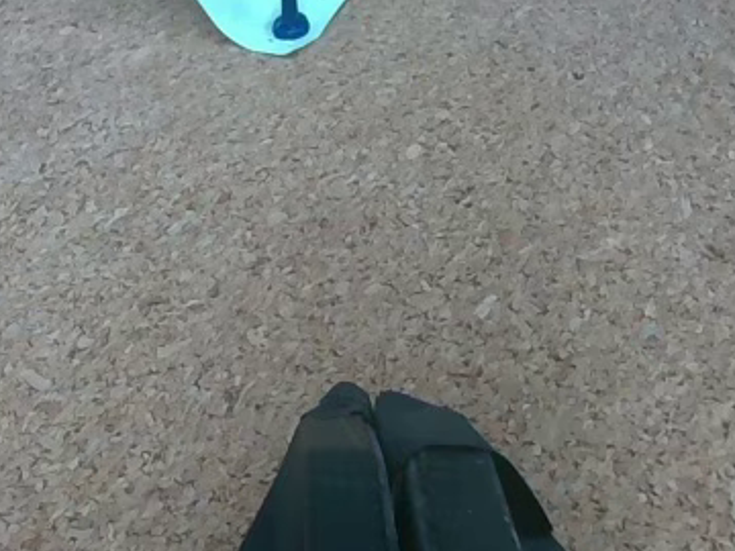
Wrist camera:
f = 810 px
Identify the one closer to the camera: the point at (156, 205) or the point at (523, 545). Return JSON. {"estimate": "point at (523, 545)"}
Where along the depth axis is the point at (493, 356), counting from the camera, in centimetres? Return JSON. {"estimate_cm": 11.4}
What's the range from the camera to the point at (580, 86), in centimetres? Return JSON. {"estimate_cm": 15.3}
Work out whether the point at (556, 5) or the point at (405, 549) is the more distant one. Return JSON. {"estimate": "point at (556, 5)"}
